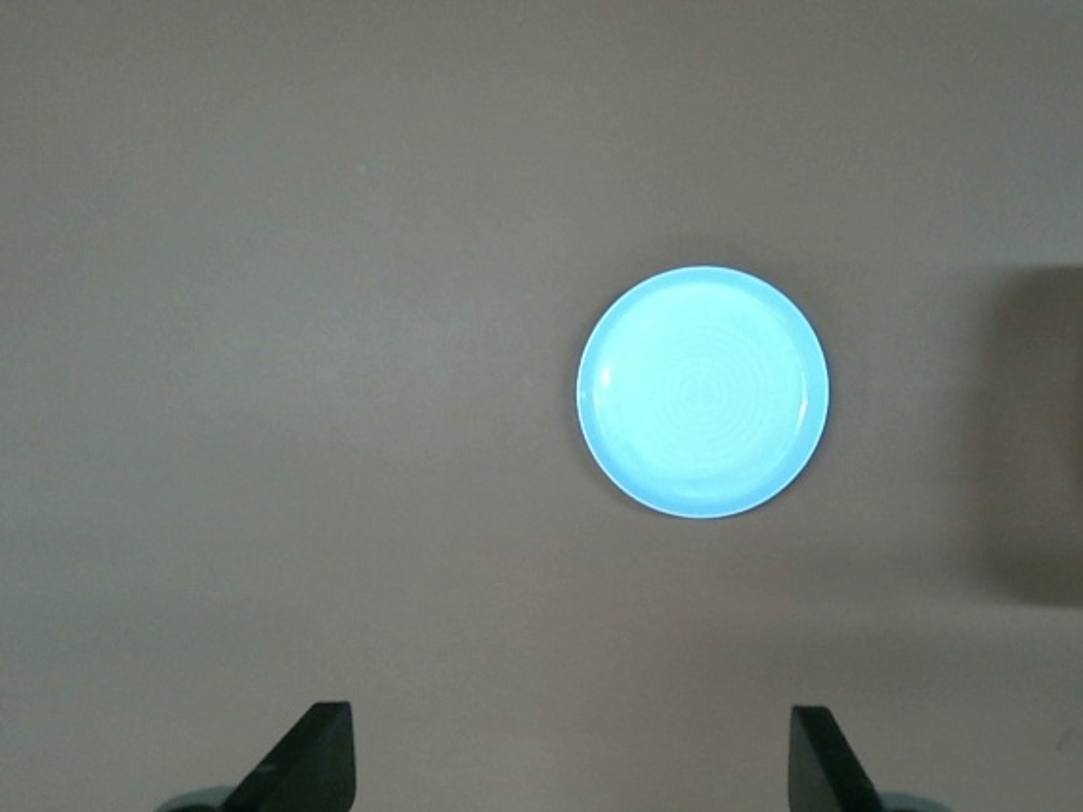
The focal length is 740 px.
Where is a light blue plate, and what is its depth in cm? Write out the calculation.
Location: (701, 373)
Edge pixels: (577, 392), (828, 392)
Size in the image = 828 - 577 = 251 px
True size ~ 18.5 cm
Depth = focal length * true size / size in the image = 740 * 18.5 / 251 = 54.5 cm
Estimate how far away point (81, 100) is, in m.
0.576
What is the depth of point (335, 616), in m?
0.584
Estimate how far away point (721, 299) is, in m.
0.554
